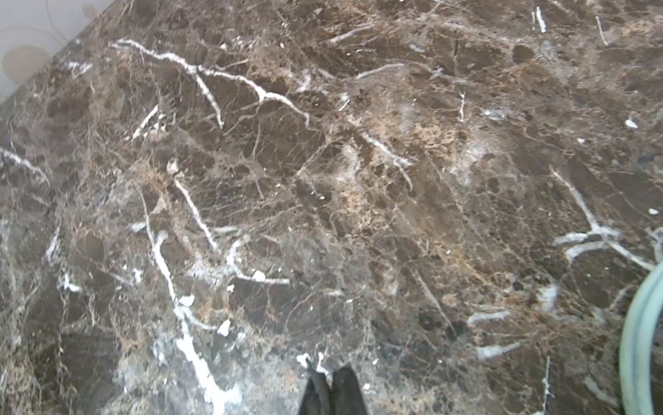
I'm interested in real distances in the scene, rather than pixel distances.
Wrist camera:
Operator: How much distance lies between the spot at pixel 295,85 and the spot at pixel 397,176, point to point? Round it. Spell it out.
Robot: Five inches.
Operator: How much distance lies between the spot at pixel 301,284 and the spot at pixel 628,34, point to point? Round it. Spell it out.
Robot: Eleven inches.
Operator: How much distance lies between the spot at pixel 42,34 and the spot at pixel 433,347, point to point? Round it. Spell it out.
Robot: Twenty-four inches.
